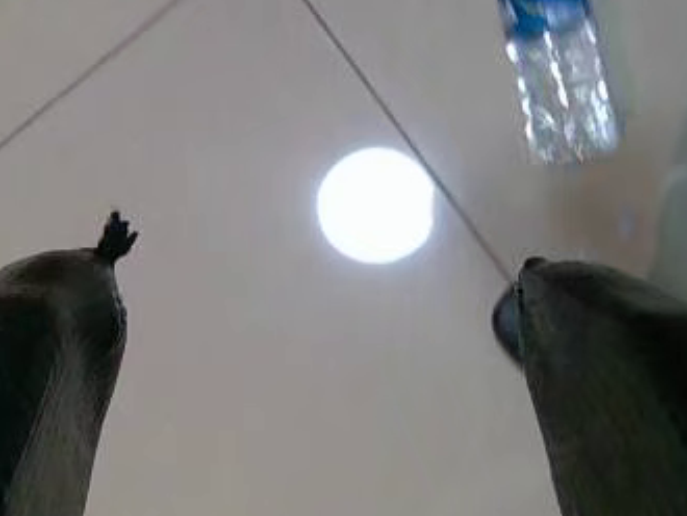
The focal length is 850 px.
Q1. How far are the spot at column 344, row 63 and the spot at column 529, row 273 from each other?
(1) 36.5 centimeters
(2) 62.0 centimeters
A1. 2

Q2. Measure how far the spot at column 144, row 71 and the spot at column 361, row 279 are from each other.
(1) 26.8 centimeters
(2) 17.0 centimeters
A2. 1

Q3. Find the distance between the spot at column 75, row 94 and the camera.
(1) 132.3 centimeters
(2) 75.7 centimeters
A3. 2

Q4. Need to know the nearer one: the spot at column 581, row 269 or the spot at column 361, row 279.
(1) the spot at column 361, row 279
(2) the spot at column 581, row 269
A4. 2

